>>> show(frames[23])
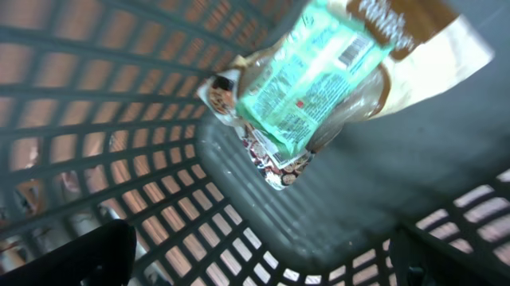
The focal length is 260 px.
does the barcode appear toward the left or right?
right
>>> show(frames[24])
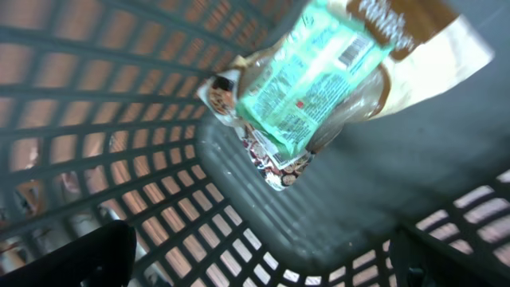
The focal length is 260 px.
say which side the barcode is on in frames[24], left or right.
right
